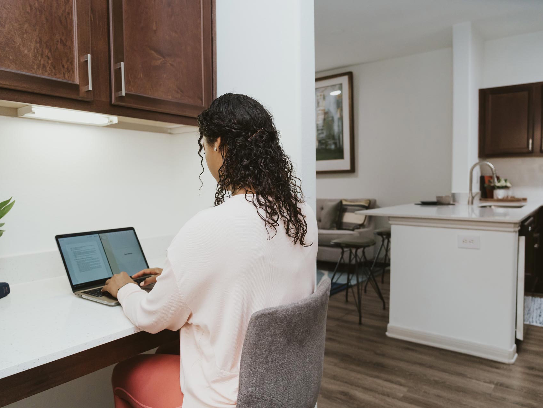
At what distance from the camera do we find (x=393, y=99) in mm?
5546

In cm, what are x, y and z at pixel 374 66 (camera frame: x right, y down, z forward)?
(145, -194, 571)

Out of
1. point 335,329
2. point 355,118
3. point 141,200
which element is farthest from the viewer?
point 355,118

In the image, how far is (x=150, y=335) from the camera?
1137 millimetres

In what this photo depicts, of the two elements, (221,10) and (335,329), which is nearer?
(221,10)

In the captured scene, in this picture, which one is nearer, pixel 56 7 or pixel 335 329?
pixel 56 7

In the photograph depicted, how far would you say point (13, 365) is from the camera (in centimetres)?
87

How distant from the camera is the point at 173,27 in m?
1.57

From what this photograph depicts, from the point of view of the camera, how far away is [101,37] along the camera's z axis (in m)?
1.37

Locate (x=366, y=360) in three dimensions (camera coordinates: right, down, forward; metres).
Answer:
(0.63, 1.03, 2.67)

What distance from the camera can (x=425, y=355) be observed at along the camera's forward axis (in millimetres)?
2732

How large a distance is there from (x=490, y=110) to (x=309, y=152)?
389 cm

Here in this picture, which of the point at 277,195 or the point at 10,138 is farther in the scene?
the point at 10,138

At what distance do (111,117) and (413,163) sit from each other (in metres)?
4.61

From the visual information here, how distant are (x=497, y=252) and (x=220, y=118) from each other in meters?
2.32

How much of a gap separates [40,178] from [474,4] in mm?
3990

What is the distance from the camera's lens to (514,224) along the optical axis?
254 cm

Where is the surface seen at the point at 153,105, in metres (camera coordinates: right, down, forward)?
(-0.44, -0.36, 1.52)

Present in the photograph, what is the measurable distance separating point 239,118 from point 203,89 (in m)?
0.74

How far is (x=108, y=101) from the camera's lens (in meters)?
1.41

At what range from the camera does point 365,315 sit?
3553 millimetres

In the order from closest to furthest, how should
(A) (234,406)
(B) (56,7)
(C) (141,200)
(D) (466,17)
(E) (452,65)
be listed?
(A) (234,406) → (B) (56,7) → (C) (141,200) → (D) (466,17) → (E) (452,65)

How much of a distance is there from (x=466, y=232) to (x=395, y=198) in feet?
9.54
